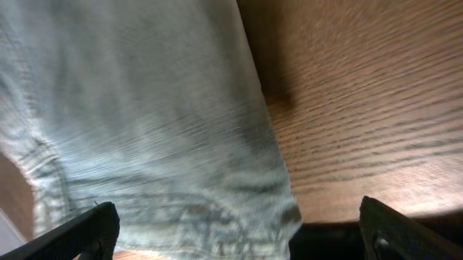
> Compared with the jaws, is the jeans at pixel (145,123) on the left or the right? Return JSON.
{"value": "left"}
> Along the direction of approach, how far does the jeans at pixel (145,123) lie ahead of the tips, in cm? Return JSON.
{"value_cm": 8.9}
